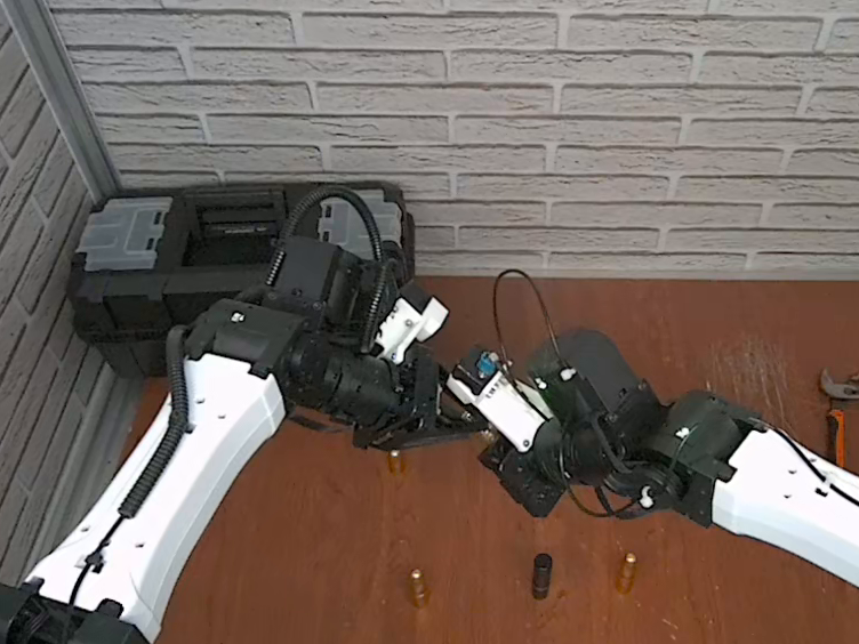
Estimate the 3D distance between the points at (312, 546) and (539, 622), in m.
0.277
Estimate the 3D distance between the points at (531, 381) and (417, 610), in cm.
42.0
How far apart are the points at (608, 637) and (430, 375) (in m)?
0.390
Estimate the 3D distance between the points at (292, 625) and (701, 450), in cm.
55.3
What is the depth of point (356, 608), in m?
0.909
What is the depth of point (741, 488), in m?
0.523
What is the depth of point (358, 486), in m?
1.005
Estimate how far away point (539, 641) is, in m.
0.892
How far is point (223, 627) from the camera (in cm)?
90.0
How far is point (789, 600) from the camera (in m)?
0.923
